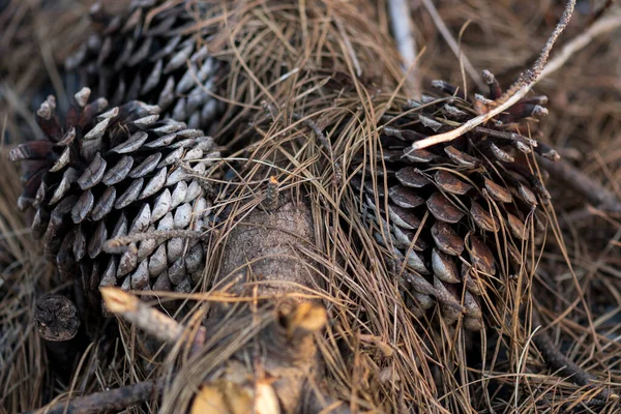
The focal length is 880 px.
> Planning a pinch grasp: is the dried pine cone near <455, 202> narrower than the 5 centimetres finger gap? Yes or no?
No.
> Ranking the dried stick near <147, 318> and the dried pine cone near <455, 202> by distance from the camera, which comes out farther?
It's the dried pine cone.
